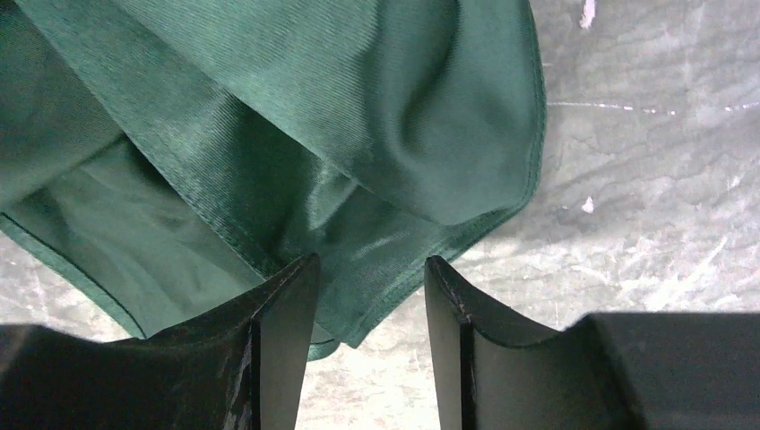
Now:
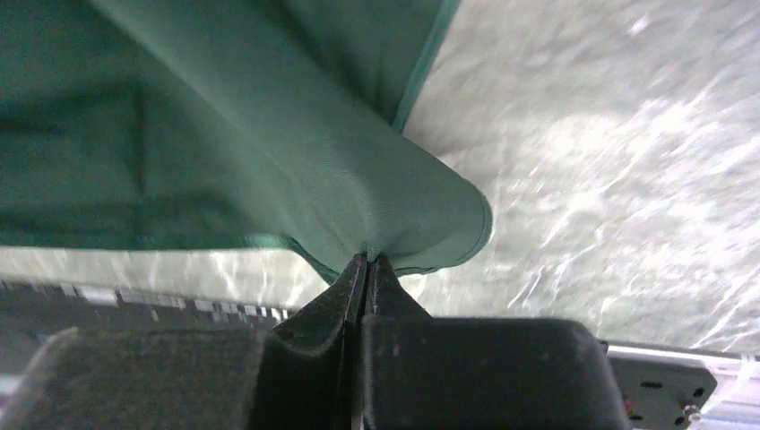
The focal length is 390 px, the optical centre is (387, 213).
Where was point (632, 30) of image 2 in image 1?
[581, 211]
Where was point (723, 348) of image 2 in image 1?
out of view
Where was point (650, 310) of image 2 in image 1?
out of view
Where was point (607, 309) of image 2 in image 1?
out of view
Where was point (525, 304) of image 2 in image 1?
out of view
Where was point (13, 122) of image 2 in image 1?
out of view
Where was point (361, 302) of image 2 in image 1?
on the gripper
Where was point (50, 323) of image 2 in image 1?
out of view
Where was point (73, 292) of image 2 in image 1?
out of view
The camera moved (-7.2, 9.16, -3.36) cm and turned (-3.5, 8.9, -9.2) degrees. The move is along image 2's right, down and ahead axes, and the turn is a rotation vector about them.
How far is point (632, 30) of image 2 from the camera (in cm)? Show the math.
Same point in image 1: (581, 211)
Lens distortion: small
With the camera's turn undone = (581, 211) rotated by (3.5, -8.9, 9.2) degrees = (510, 213)
Disparity in y = 213 - 30 = 183 px
Pixels from centre = 213 - 213 = 0 px
Depth = (focal length * move down - pixels from centre * move ahead) / disparity = (390 * 9.16 - 0 * (-3.36)) / 183 = (3572.4 - 0) / 183 = 3572.4 / 183 = 19.5 cm
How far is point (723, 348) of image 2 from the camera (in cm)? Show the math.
Same point in image 1: out of view, so can't triangulate
Depth ≈ 28.2 cm
